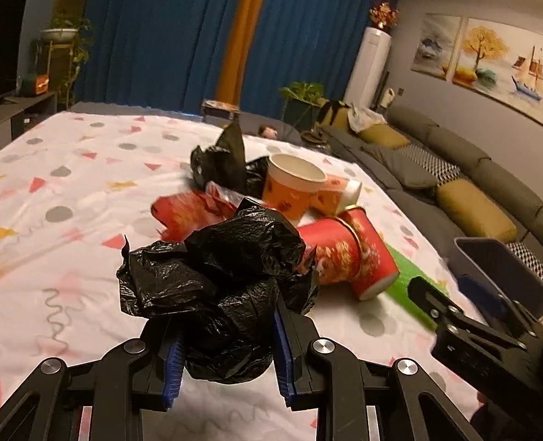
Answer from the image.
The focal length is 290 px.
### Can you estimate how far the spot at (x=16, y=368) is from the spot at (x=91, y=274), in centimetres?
10.6 centimetres.

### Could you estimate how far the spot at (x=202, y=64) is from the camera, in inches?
106.5 inches.

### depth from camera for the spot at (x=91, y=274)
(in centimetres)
19.7 centimetres.

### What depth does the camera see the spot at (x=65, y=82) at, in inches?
61.7 inches.

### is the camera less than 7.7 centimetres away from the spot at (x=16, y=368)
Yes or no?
No.

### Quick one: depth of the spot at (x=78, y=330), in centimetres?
15.4 centimetres.

